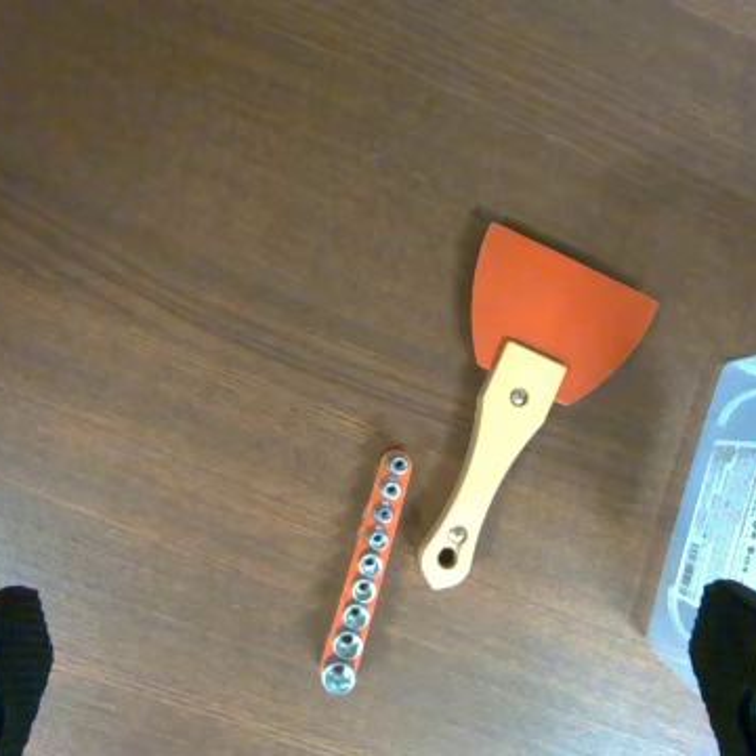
> Can you tell me if the white label is right or left of the wooden handle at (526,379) in this shot?
right
> left or right: gripper position relative to the orange scraper in the image?
left
> Image question: is the orange scraper up or down from the white label?
up
> If the gripper were moved 20 cm forward, would its fingertips pass beyond the orange scraper? (Y/N)
N
> Image question: is the wooden handle up or down from the white label?
up
